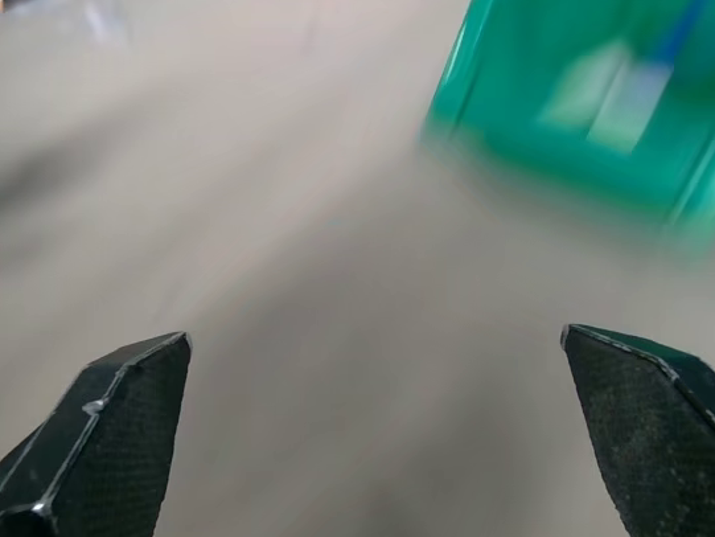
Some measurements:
Input: From where this photo was taken, how far away is the point at column 153, row 487? Report lengths in mm. Number only.
Output: 77
Input: What is the Euclidean distance between the point at column 668, row 222 and the point at column 52, row 183? Report lengths in mm. Number only.
Output: 298
Input: Which one is closer to the lens, the point at column 250, row 278 or the point at column 52, row 183, in this image?
Output: point at column 250, row 278
Input: Work out how far the point at column 658, row 365 is from the camera's viewpoint. Report lengths in mm. Number only.
Output: 77
Input: Give the depth of the point at column 668, row 222 relative to the camera. Report lengths in mm. Number only.
Output: 183
Input: Compare the point at column 672, row 177 with the point at column 471, row 24: which one is closer to the camera?
Output: point at column 672, row 177
Input: How far would I have to move to get from the point at column 153, row 487 to the point at column 658, row 365 in a straight line? Report lengths in mm. Number only.
Output: 76
